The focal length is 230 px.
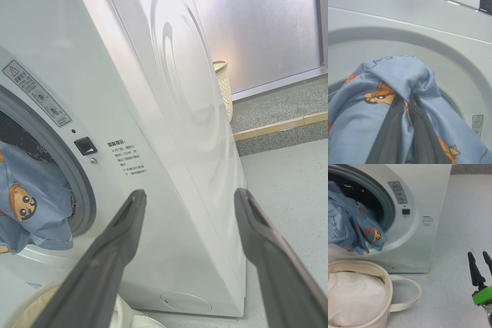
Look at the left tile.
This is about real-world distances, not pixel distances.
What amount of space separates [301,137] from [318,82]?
0.930 ft

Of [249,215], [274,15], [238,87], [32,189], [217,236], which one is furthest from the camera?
[238,87]

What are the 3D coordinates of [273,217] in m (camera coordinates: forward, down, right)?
(0.579, 0.146, 0.294)

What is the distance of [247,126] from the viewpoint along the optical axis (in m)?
0.81

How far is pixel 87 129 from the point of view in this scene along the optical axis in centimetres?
23.1

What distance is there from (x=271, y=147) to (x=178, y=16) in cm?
59.8

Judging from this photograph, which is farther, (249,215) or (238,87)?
(238,87)

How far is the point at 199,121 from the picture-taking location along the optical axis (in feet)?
1.18

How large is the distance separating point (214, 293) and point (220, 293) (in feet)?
0.04

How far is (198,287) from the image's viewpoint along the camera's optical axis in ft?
1.22

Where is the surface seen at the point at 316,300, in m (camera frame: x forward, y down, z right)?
(0.052, 0.035, 0.039)

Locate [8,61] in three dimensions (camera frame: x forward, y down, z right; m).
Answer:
(0.234, -0.101, -0.154)

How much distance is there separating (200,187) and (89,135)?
16.0cm

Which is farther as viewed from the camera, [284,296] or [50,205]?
[50,205]

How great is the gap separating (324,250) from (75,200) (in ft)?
1.70

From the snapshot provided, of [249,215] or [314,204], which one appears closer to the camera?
[249,215]

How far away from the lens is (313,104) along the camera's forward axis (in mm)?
734

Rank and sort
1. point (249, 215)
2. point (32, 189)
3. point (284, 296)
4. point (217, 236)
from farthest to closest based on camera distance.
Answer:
point (217, 236)
point (32, 189)
point (249, 215)
point (284, 296)

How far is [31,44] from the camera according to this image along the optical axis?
0.20 meters

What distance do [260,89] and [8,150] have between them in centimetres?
91.8

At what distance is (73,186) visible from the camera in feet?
1.05

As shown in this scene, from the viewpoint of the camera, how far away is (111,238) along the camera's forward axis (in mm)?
83

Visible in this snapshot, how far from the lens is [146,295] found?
44.7 cm
